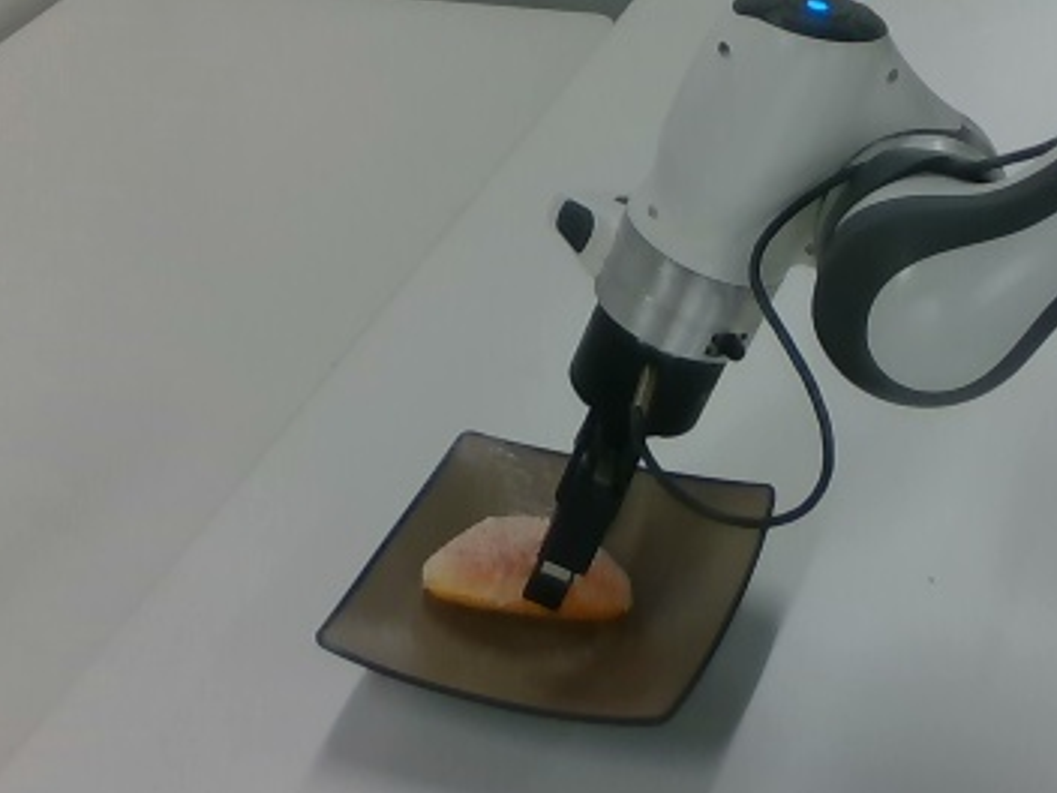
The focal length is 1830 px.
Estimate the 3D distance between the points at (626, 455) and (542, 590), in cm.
9.2
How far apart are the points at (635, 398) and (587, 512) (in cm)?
6.3
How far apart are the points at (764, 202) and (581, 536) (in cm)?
19.9
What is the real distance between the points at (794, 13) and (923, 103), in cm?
7.8
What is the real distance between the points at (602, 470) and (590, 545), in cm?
3.9
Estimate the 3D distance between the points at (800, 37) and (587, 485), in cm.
24.7
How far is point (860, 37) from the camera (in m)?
0.83
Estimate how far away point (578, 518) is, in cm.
93.2
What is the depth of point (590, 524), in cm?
93.0
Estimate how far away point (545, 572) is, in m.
0.97
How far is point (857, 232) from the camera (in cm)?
80.8
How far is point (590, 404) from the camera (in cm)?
93.9
